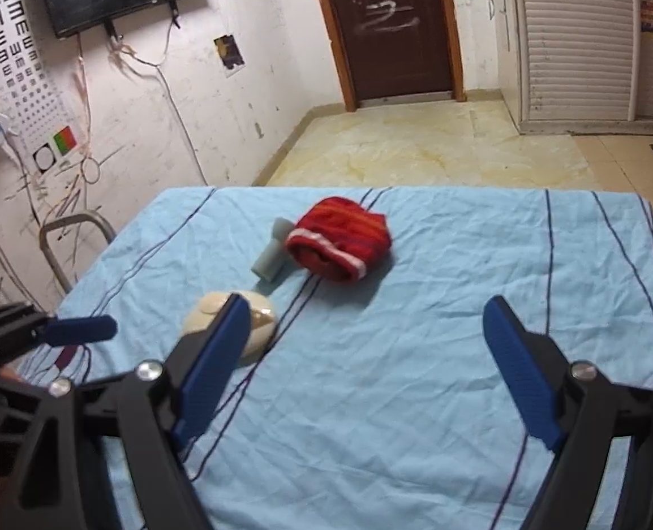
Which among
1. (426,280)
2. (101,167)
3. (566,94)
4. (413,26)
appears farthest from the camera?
(413,26)

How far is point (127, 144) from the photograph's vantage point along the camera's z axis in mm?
1067

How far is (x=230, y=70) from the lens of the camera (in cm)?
158.0

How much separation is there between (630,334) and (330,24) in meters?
2.53

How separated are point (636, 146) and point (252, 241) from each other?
2.12m

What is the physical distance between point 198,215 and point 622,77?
6.976 ft

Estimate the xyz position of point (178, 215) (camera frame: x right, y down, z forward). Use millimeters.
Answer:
(-182, -55, 396)

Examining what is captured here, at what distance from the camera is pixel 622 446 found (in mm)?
112

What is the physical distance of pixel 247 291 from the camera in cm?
26.3

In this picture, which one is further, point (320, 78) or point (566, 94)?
point (320, 78)

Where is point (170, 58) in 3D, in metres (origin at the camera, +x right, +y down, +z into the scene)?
(-0.697, -0.834, 1.181)

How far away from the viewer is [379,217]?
27.0 centimetres

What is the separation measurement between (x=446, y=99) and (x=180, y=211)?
238.8 cm

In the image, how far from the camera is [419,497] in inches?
5.47

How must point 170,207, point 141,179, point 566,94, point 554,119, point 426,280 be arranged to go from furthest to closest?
point 554,119 → point 566,94 → point 141,179 → point 170,207 → point 426,280

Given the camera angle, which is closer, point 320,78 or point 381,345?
point 381,345

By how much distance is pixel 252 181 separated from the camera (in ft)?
6.10

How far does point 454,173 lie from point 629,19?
1.37m

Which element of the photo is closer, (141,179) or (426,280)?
(426,280)

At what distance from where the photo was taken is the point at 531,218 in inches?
9.28

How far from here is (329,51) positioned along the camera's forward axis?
2174 millimetres

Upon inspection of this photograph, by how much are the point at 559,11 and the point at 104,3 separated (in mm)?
1995

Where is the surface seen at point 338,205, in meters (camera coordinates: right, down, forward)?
(0.009, -0.048, 0.281)
